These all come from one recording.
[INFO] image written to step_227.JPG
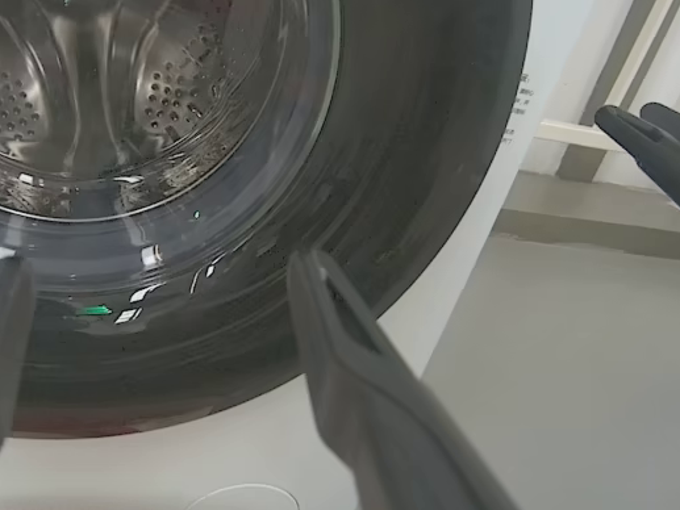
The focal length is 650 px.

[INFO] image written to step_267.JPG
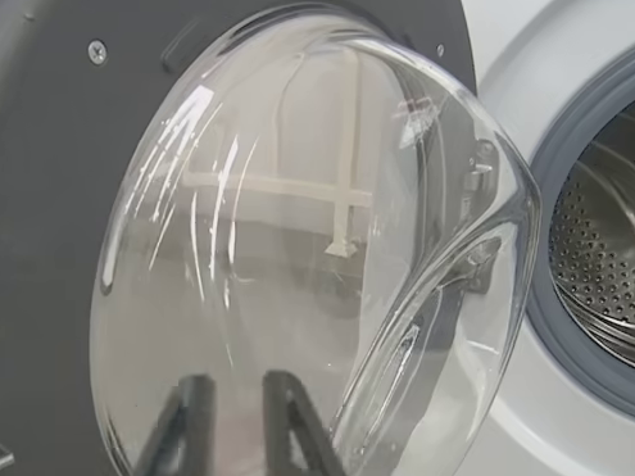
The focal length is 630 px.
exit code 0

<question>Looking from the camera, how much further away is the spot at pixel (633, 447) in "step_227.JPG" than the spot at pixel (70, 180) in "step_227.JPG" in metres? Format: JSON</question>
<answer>{"answer_m": 0.595}</answer>
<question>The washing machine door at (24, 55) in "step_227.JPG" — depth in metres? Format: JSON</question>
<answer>{"answer_m": 0.340}</answer>
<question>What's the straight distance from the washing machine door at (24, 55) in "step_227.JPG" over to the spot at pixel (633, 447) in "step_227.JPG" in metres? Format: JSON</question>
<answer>{"answer_m": 0.926}</answer>
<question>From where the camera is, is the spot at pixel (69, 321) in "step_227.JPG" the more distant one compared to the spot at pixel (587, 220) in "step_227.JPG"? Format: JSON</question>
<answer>{"answer": false}</answer>
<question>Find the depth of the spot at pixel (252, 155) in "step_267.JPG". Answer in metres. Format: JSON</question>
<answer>{"answer_m": 0.267}</answer>
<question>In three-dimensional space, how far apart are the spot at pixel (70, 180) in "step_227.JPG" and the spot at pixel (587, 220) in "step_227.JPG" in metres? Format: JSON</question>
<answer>{"answer_m": 1.450}</answer>
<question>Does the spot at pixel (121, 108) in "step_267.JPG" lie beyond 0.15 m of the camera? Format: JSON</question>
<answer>{"answer": true}</answer>
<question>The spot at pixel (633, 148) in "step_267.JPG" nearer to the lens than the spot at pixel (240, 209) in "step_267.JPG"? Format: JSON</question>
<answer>{"answer": false}</answer>
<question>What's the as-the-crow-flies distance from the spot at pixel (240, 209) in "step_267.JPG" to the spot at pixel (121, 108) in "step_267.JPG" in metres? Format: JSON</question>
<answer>{"answer_m": 0.065}</answer>
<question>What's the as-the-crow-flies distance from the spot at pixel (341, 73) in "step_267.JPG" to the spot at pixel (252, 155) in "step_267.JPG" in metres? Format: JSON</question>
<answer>{"answer_m": 0.058}</answer>
